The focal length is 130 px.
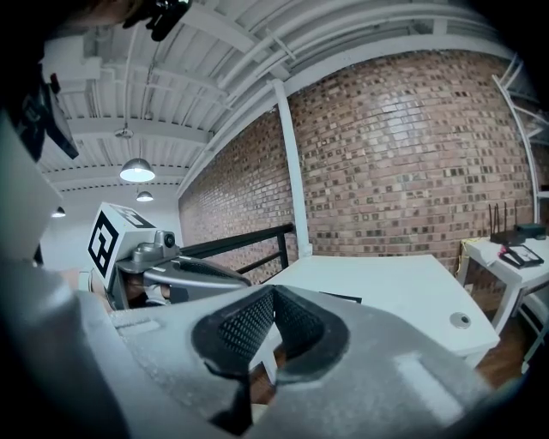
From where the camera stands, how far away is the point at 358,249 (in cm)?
90.3

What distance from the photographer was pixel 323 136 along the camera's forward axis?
0.971 m

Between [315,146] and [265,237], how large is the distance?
0.897 meters

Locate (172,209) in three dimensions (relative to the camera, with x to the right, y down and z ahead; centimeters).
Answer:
(-384.6, -43.2, 416.8)

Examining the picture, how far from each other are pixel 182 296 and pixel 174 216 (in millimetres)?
5537

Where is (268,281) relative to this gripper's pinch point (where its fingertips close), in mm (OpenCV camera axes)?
(-22, 241, 491)

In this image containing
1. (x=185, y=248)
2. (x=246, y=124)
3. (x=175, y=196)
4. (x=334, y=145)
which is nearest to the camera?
(x=185, y=248)

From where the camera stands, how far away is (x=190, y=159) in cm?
294.9

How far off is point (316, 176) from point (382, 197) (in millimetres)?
553

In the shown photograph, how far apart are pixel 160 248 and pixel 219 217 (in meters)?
2.244

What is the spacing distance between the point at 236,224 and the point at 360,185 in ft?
5.298

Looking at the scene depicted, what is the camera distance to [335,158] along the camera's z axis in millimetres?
941

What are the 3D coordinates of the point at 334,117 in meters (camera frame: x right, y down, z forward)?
(0.507, -0.892, 0.882)

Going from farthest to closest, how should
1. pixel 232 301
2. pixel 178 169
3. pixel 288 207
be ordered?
pixel 178 169 → pixel 288 207 → pixel 232 301

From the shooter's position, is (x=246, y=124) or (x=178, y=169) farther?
(x=178, y=169)

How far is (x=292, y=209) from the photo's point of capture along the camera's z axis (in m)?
1.257

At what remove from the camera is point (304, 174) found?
1.136m

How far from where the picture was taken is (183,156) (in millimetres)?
2744

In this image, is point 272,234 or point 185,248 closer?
point 185,248

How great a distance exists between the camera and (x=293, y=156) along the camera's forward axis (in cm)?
100.4

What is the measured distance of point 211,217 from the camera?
2.409m

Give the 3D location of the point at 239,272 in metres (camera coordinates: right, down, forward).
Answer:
(-0.228, 0.332, 0.797)

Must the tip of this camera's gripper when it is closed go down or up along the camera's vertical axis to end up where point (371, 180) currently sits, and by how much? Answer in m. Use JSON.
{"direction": "up", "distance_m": 0.350}

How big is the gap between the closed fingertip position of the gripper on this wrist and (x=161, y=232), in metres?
0.141

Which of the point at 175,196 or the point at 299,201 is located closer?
the point at 299,201

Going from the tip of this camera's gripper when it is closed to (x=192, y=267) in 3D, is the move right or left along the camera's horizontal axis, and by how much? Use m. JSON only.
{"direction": "left", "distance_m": 0.101}

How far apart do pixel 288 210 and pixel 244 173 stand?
83.6 centimetres
